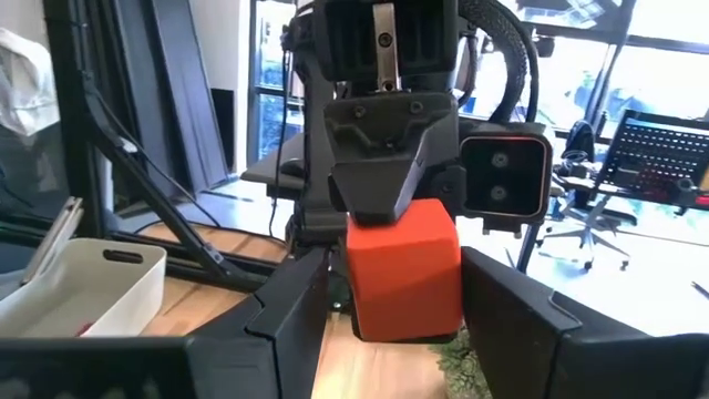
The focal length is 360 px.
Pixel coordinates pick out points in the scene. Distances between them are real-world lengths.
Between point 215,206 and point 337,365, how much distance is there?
2.96 meters

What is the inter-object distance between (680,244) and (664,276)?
0.67 meters

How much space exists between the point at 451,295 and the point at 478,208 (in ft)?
0.36

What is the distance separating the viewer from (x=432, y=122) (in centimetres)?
15.9

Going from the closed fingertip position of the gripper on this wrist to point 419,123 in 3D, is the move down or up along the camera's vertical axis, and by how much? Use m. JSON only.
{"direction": "up", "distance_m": 0.053}

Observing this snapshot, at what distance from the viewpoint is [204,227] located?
72.1cm

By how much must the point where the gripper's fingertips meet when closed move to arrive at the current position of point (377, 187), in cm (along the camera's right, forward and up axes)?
(-0.5, 1.0, 2.3)

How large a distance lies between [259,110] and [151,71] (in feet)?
3.45

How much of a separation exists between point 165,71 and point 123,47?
372 millimetres

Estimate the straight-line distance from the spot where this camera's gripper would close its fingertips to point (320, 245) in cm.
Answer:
42.4

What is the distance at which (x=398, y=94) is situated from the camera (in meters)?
0.16

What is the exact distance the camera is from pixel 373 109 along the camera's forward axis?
0.531 ft

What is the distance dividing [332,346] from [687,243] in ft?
13.43

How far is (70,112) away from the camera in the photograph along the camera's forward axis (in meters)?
0.50

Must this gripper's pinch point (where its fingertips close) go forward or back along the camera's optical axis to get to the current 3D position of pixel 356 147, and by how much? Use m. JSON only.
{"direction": "forward", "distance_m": 0.047}

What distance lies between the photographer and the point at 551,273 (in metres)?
2.70

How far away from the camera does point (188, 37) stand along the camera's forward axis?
292.3 centimetres

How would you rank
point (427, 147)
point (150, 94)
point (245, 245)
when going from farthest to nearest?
point (150, 94)
point (245, 245)
point (427, 147)

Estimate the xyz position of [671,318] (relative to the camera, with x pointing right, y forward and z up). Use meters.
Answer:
(2.015, 2.309, -0.764)

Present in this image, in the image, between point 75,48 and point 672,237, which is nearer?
point 75,48

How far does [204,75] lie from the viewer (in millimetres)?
3120

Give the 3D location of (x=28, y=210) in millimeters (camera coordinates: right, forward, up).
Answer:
(-612, 657, -17)

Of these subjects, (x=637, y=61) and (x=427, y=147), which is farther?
(x=637, y=61)

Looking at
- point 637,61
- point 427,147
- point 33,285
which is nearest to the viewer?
point 427,147

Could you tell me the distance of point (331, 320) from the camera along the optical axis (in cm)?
51.7

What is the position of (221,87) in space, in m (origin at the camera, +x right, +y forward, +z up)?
(-1.258, 3.241, 1.025)

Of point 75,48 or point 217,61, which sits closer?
point 75,48
